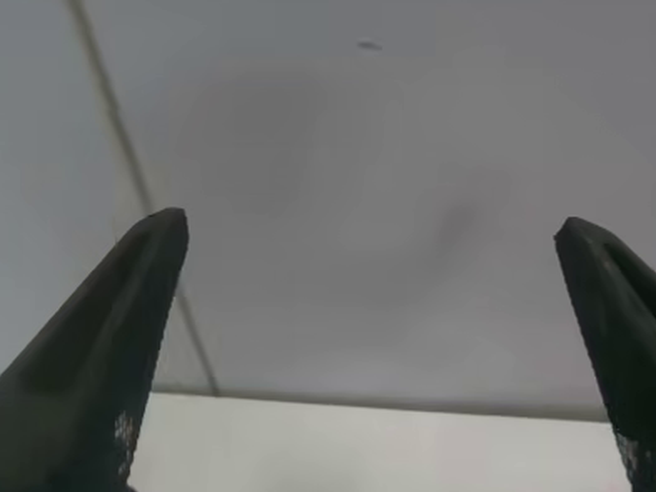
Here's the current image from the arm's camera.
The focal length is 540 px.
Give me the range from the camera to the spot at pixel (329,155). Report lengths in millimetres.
It's roughly 172 mm from the lens.
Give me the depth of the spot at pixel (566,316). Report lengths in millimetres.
The spot at pixel (566,316) sits about 220 mm away.
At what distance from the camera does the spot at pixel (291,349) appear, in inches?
Close to 10.1 in.
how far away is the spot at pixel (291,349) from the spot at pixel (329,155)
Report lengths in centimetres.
11.5 cm
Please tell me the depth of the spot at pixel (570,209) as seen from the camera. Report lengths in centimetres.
Depth: 18.0 cm.
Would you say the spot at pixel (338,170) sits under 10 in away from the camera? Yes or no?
yes
